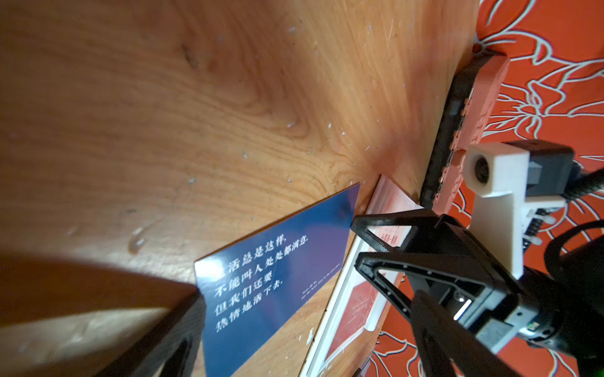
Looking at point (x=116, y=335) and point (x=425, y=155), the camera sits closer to point (x=116, y=335).
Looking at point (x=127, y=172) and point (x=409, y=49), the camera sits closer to point (x=127, y=172).
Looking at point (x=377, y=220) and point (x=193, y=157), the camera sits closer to point (x=193, y=157).
